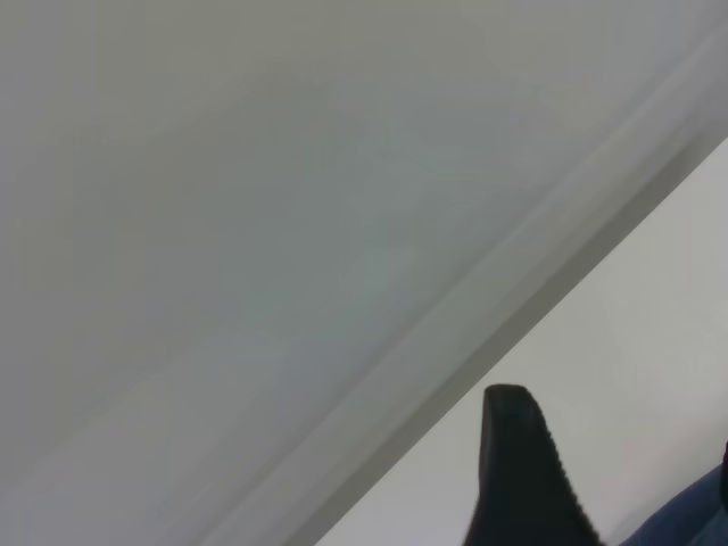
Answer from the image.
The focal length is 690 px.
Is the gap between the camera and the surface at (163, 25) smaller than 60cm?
yes

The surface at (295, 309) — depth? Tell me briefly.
Maybe 49cm.

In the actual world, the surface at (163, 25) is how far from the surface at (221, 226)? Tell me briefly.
It's about 12cm.

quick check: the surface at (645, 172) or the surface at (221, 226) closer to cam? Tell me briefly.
Pretty sure it's the surface at (221, 226).

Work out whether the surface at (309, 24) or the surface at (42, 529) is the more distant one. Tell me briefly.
That's the surface at (42, 529).

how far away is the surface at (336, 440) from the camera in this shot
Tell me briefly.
Looks like 62cm.

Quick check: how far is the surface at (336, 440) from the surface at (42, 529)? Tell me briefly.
Estimated: 24cm.

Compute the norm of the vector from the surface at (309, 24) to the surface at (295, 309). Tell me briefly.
Roughly 20cm.

